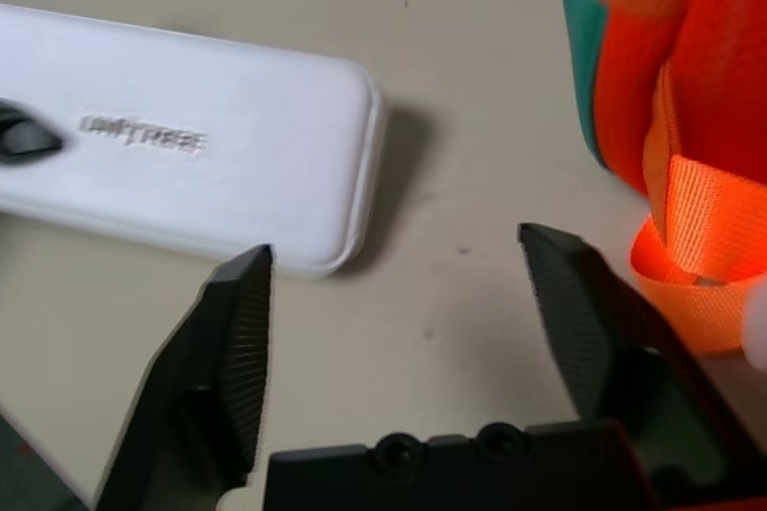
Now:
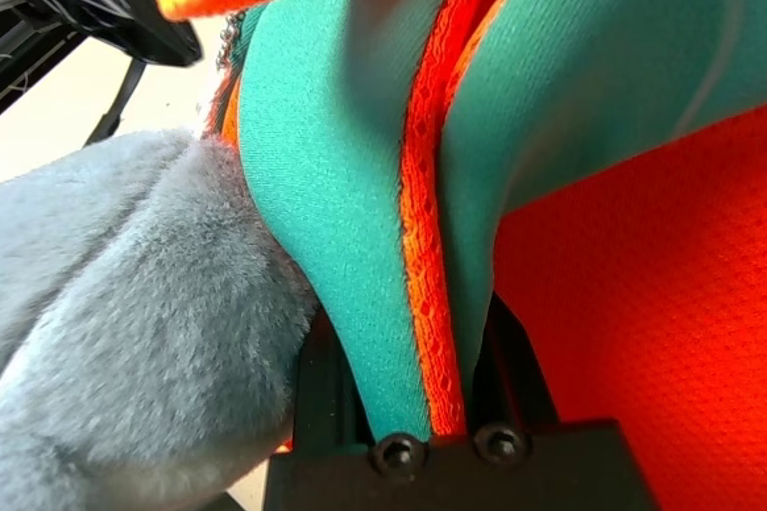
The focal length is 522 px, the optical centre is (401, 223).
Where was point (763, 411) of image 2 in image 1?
out of view
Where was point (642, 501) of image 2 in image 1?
on the gripper
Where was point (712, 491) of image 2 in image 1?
out of view
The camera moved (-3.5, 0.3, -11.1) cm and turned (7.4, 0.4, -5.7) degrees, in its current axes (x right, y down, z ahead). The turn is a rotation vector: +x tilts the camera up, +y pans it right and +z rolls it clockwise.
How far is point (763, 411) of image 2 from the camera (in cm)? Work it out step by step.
Same point in image 1: out of view, so can't triangulate
Estimated depth ~ 12.3 cm
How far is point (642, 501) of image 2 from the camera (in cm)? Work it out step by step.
Same point in image 1: it moves with the camera, so can't triangulate
Estimated depth ~ 6.1 cm
